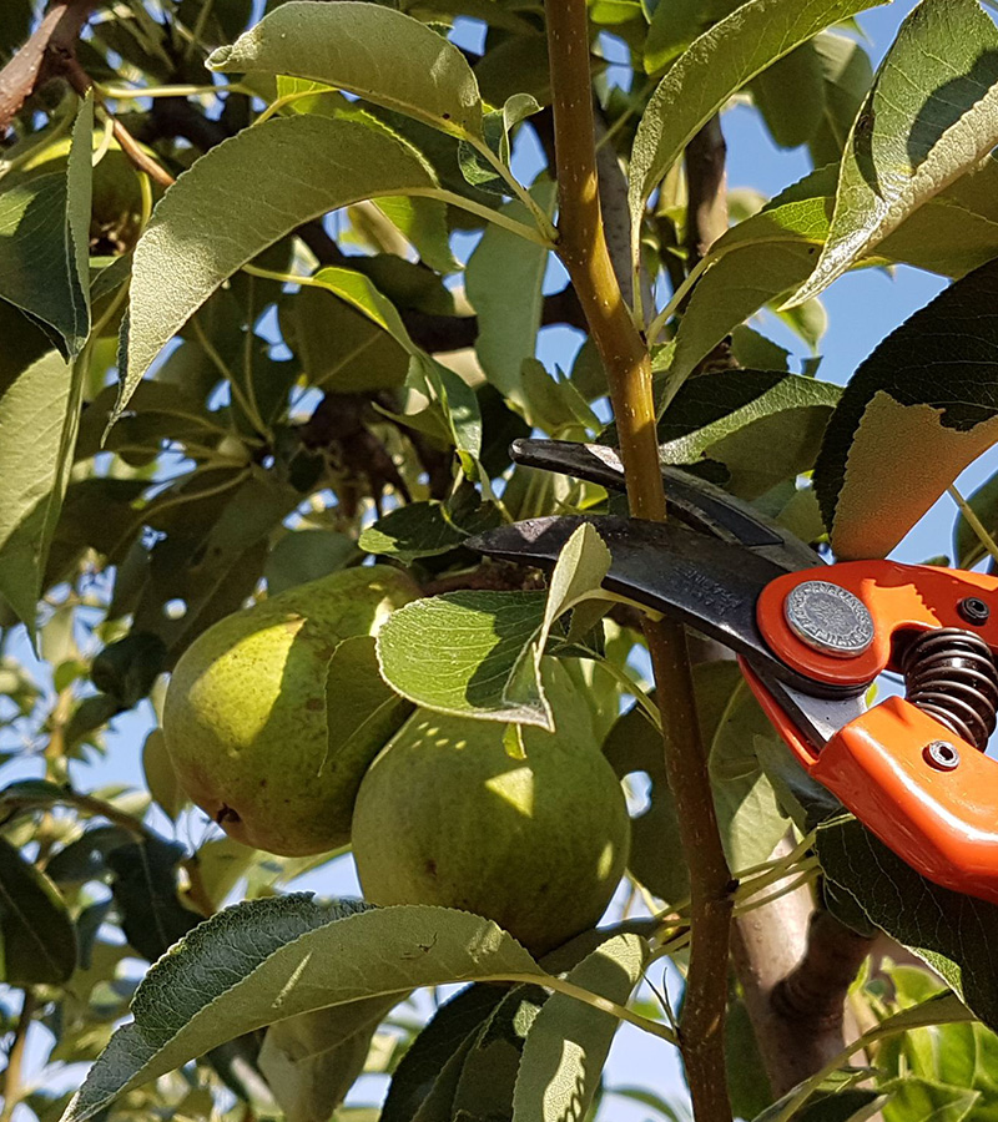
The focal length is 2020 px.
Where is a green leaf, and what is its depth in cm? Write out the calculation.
Pixel: (257, 222)
Endpoints: (122, 330), (369, 129)
Apparent size = √((369 - 122)² + (330 - 129)²) = 318 px
Actual size ≈ 6.4 cm
Depth = focal length · actual size / apparent size = 2020 · 6.4 / 318 = 40.7 cm
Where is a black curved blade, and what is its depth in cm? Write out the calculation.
Pixel: (666, 576)
Endpoints: (468, 539), (842, 692)
Apparent size = √((842 - 468)² + (692 - 539)²) = 404 px
Actual size ≈ 8.4 cm
Depth = focal length · actual size / apparent size = 2020 · 8.4 / 404 = 42.0 cm
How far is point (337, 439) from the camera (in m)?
0.674
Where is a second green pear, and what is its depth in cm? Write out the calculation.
Pixel: (283, 712)
Endpoints: (233, 837), (346, 570)
Apparent size = √((346 - 233)² + (837 - 570)²) = 290 px
Actual size ≈ 7.5 cm
Depth = focal length · actual size / apparent size = 2020 · 7.5 / 290 = 52.2 cm
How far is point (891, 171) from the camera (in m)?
0.373
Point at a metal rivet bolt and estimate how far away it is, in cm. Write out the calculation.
Pixel: (828, 618)
Endpoints: (787, 594), (871, 642)
Apparent size = √((871 - 787)² + (642 - 594)²) = 97 px
Actual size ≈ 2.0 cm
Depth = focal length · actual size / apparent size = 2020 · 2.0 / 97 = 41.6 cm
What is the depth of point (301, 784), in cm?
51.6
